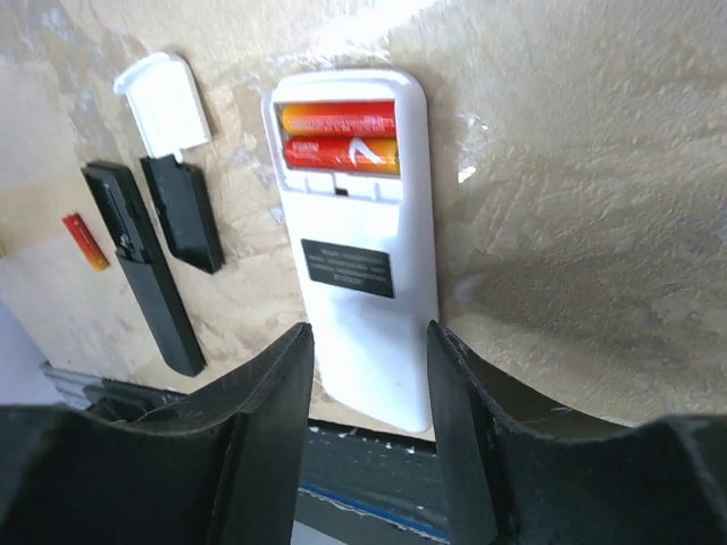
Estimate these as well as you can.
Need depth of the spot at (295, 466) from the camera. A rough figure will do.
12 centimetres
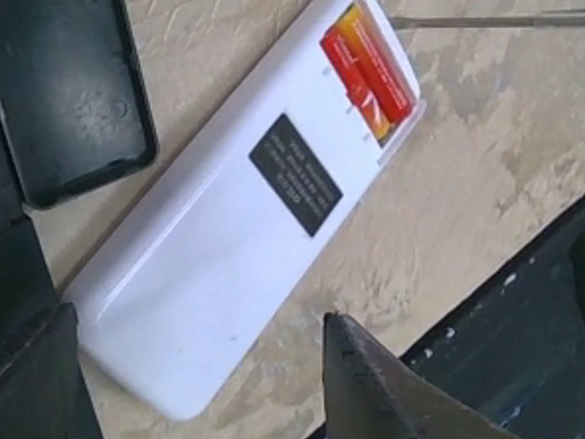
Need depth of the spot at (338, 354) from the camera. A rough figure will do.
13 centimetres
